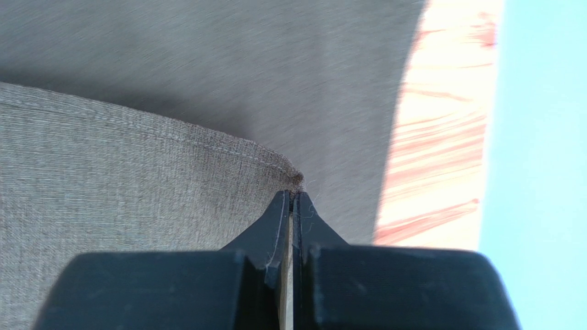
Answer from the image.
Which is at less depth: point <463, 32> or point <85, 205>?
point <85, 205>

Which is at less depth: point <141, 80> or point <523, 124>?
point <141, 80>

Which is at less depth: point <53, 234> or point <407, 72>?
point <53, 234>

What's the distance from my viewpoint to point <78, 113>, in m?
0.15

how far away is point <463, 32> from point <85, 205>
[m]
0.32

